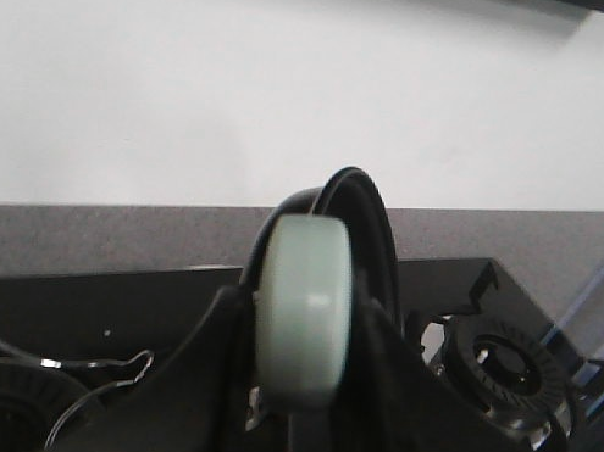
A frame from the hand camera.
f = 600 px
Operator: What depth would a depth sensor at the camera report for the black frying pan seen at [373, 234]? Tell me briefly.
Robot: 25.8 centimetres.
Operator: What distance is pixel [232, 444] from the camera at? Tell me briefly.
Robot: I'd estimate 9.8 centimetres.
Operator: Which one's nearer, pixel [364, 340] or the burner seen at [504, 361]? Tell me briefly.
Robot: Pixel [364, 340] is closer to the camera.
